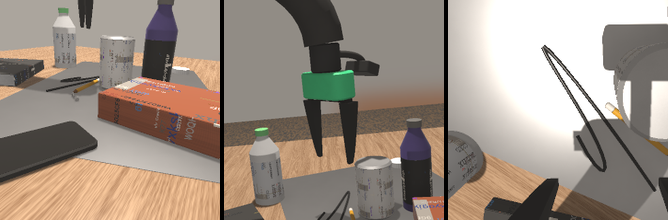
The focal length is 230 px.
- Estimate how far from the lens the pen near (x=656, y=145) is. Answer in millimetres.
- 268 millimetres
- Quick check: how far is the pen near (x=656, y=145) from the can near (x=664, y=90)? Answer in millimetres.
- 134 millimetres
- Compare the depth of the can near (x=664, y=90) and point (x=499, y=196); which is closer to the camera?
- the can near (x=664, y=90)
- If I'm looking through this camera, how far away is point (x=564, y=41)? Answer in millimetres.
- 271 millimetres
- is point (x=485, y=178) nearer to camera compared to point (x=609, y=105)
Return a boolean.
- false
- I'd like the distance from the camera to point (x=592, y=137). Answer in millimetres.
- 291 millimetres
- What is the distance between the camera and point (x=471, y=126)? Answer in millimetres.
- 320 millimetres
